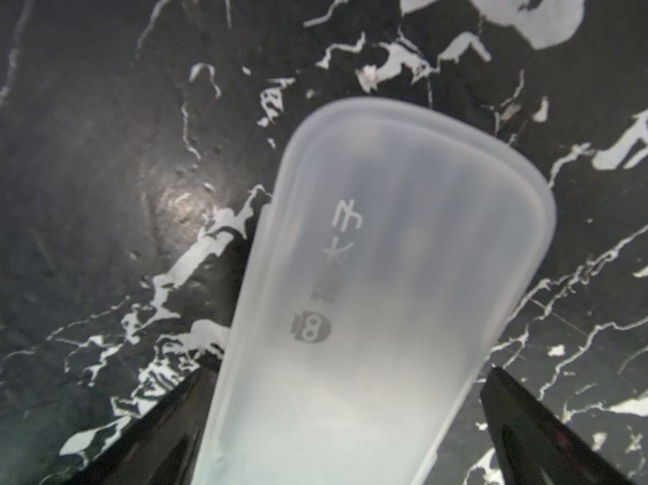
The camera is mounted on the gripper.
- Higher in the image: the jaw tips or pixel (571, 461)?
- The jaw tips.
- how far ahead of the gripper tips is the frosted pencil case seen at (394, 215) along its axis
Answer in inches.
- 0.6 in.
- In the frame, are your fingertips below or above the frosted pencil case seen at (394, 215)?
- Below.
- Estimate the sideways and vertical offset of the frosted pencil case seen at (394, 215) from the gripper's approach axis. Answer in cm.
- Right: 1.3 cm; up: 4.9 cm.
